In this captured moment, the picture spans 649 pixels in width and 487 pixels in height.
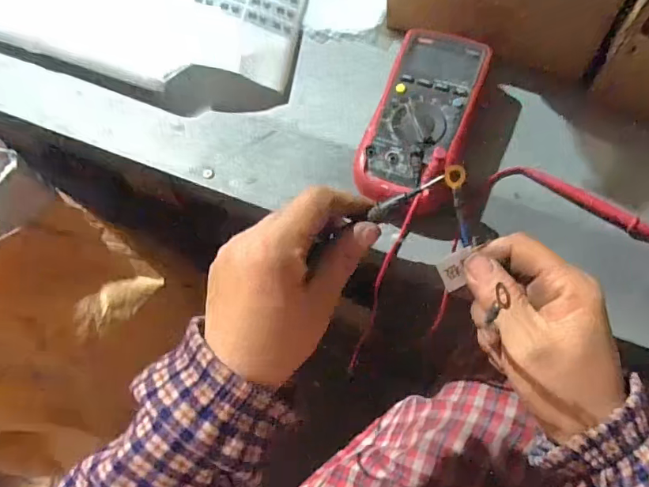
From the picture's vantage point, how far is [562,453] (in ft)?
0.709

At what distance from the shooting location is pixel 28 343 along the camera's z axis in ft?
1.663

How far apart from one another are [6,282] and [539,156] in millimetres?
529

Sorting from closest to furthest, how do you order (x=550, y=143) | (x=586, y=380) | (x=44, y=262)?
(x=586, y=380)
(x=550, y=143)
(x=44, y=262)

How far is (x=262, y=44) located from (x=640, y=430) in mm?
441

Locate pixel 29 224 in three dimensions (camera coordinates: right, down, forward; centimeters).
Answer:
(-30.2, -1.8, 51.2)

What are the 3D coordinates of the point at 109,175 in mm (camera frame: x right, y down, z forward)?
(-247, -77, 571)

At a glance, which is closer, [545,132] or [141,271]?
[545,132]

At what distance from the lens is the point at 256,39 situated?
0.471 metres

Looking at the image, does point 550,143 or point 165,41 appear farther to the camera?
point 165,41

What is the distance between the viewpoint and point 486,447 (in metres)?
0.399

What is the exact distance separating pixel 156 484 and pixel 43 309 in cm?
34.0

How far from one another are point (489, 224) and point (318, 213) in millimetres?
197

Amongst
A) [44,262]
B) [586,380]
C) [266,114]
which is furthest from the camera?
[44,262]

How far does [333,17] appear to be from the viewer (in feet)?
1.663

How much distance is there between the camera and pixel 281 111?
454 millimetres

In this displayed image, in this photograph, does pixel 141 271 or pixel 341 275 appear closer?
pixel 341 275

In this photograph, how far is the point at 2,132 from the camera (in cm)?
51.0

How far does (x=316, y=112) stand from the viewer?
45.2cm

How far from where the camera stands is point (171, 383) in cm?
25.0

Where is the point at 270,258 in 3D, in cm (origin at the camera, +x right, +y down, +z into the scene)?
(-2.6, 0.8, 24.1)

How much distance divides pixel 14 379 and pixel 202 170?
31.3 centimetres

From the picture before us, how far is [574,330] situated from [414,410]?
0.988 ft
